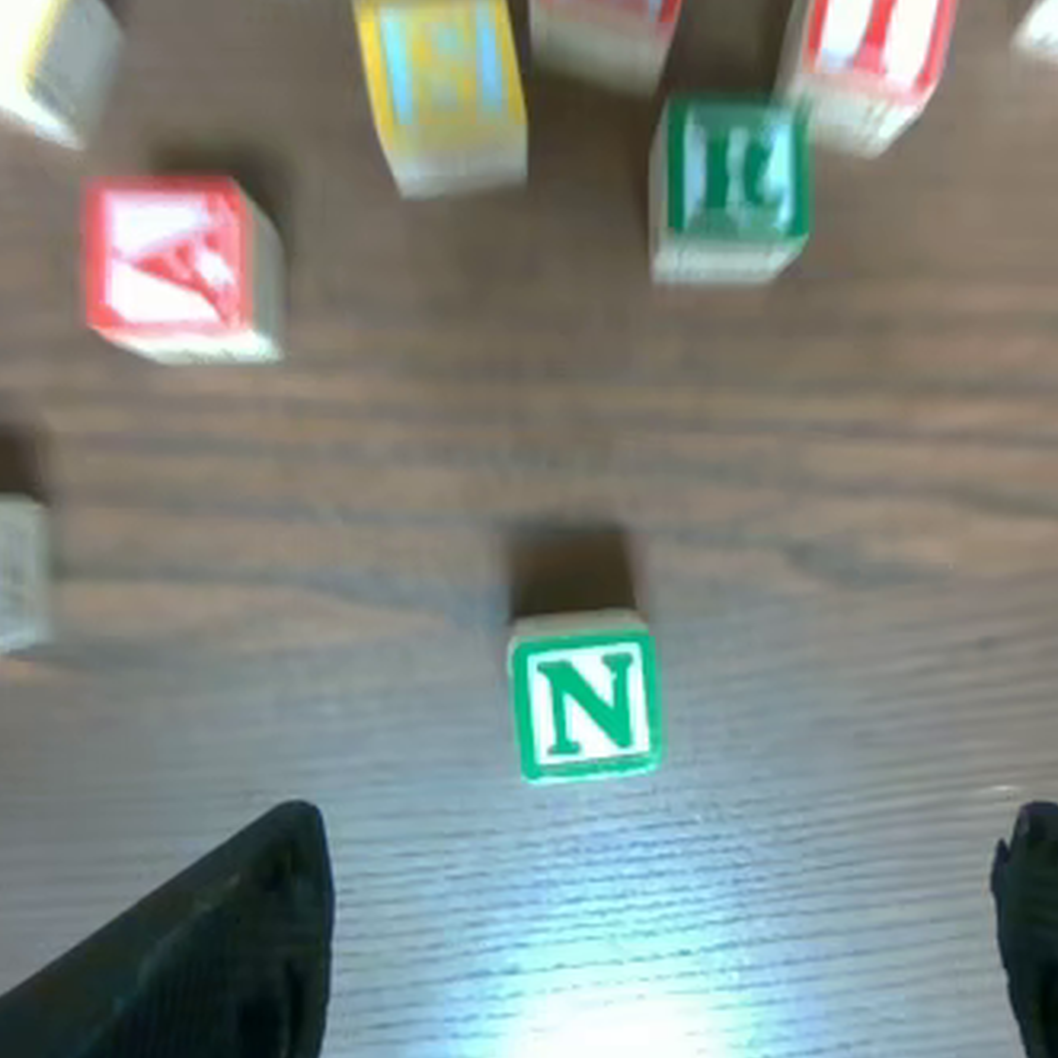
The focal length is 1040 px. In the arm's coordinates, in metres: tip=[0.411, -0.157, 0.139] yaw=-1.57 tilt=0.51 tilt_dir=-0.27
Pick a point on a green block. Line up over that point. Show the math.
Green block: at (580, 656)
Where the gripper would land: (566, 681)
Error right in the picture: about 0.002 m
Error up in the picture: about 0.005 m
Picture right, in the arm's axes = (cos(yaw), sin(yaw)) = (cos(-1.57), sin(-1.57)) = (0.001, -1.000)
Picture up, in the arm's axes = (-sin(yaw), cos(yaw)) = (1.000, 0.001)
Move = error right * picture right + error up * picture up = 0.002 * (0.001, -1.000) + 0.005 * (1.000, 0.001) = (0.005, -0.002) m
Target = tip + move = (0.411, -0.157) + (0.005, -0.002) = (0.416, -0.159) m
Length of the move = sqrt(0.005^2 + (-0.002)^2) = 0.005 m
Lined up before moving (within 0.02 m)? 0.005 < 0.02, so yes
